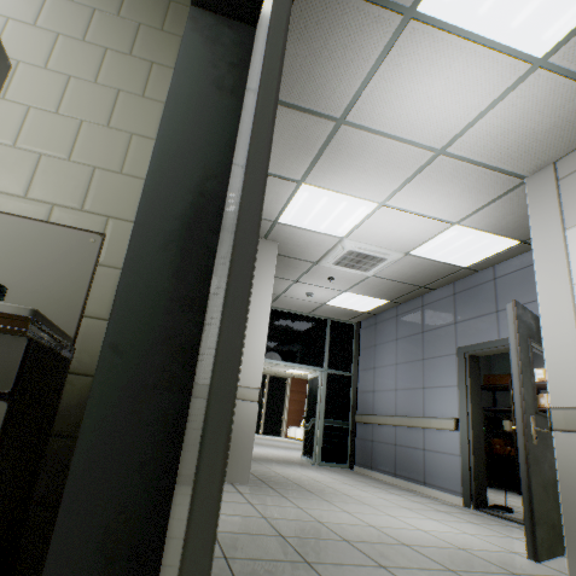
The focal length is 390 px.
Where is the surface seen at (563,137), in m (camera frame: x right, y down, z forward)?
(2.28, -1.26, 3.39)

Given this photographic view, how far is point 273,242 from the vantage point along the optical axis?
5770mm

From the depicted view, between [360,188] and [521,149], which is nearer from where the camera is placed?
[521,149]

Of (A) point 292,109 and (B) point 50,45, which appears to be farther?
(A) point 292,109

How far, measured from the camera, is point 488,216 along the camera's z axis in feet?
15.2

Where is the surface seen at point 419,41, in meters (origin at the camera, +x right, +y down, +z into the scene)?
(0.88, -1.66, 2.67)

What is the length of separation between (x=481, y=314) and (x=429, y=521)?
3015mm

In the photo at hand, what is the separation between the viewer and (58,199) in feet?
5.81

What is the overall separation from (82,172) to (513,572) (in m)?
3.69

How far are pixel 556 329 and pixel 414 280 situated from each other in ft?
11.1

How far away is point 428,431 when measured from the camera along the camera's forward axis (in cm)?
644

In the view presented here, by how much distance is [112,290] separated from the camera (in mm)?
1737

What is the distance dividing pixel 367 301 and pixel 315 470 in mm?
3404

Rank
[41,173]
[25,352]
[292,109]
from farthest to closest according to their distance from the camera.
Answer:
[292,109] > [41,173] > [25,352]

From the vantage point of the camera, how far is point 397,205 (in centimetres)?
458

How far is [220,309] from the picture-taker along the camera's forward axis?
72 centimetres

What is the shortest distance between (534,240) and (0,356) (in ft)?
13.5

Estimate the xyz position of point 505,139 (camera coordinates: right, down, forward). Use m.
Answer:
(1.85, -1.28, 3.46)

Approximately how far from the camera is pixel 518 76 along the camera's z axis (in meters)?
2.88

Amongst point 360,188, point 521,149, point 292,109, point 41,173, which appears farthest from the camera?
point 360,188

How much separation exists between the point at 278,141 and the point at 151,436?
3.32 meters

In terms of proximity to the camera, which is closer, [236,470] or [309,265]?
[236,470]

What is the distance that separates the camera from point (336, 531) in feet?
10.2
